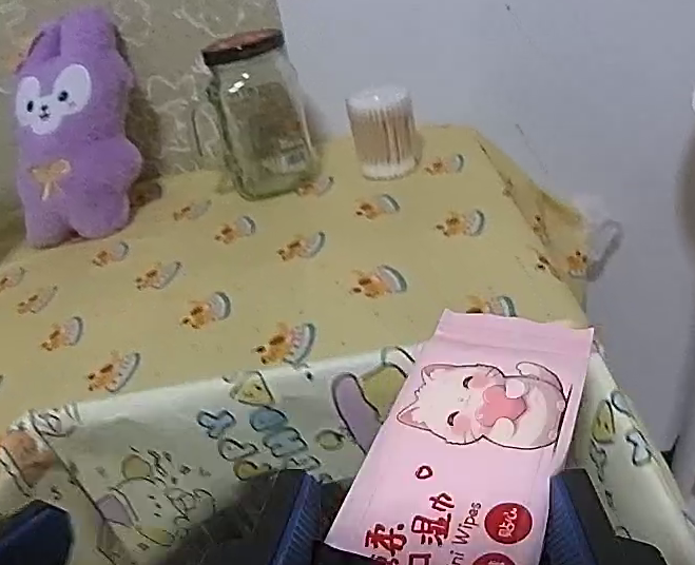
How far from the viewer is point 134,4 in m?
0.602

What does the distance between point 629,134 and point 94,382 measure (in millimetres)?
622

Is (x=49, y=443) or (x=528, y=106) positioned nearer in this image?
(x=49, y=443)

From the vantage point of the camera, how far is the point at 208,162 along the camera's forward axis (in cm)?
69.6

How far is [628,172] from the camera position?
2.374 ft

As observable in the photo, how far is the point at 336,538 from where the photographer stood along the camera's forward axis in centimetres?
11.7

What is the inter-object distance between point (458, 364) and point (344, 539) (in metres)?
0.050

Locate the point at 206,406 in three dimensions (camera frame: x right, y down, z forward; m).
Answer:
(-0.046, 0.039, 0.202)

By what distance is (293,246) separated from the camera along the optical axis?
0.492 meters

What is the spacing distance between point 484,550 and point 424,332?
0.266 meters

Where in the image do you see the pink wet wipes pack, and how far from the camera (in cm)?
(469, 495), 11.8 cm

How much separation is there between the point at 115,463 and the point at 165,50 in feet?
1.733

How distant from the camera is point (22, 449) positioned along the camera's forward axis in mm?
198

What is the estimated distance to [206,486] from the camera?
216 mm

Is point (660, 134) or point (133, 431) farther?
point (660, 134)

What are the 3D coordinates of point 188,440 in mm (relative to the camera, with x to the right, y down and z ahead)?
(-53, 51, 206)

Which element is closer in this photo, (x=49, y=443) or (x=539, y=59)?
(x=49, y=443)

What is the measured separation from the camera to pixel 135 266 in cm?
52.5
